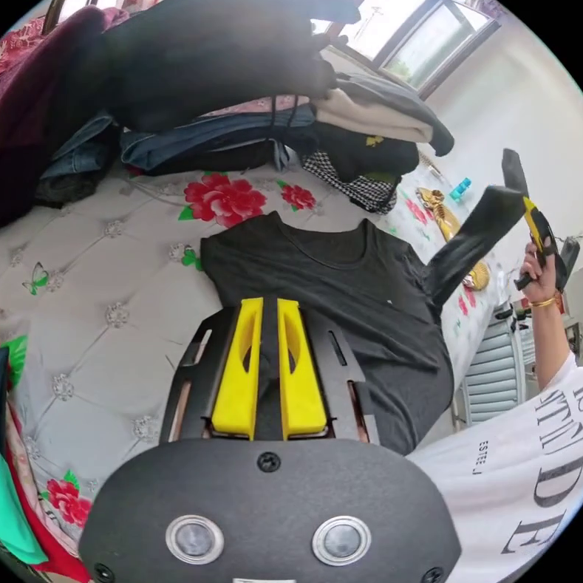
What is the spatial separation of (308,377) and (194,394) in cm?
4.3

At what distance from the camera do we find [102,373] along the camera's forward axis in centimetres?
15.6

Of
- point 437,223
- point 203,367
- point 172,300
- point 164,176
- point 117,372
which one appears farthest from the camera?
point 437,223

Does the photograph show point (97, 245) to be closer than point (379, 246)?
Yes

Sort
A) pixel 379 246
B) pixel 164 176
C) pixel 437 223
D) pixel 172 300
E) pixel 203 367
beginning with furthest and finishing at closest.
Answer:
pixel 437 223
pixel 379 246
pixel 164 176
pixel 172 300
pixel 203 367

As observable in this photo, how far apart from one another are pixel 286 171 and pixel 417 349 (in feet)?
1.522

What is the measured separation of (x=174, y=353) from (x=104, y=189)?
298 mm

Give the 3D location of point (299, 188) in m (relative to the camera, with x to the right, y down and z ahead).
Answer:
(0.020, -0.219, 0.414)

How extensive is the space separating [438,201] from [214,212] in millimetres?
1000

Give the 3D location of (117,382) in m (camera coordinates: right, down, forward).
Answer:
(-0.187, 0.098, 0.161)

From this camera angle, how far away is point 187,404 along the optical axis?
60 mm

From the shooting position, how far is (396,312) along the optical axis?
377 mm

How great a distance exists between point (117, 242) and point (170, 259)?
0.084 meters

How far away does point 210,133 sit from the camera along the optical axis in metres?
0.242

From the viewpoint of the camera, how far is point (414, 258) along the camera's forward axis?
0.495m

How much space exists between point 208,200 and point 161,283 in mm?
162

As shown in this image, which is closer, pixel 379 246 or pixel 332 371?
pixel 332 371

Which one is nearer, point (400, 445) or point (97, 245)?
point (97, 245)

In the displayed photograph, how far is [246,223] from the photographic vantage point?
0.306 m

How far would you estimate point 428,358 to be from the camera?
14.61 inches

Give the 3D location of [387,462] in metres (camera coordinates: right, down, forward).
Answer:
(0.029, 0.048, 0.044)

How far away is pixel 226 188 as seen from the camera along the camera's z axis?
1.089 ft

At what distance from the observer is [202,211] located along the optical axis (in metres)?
0.292
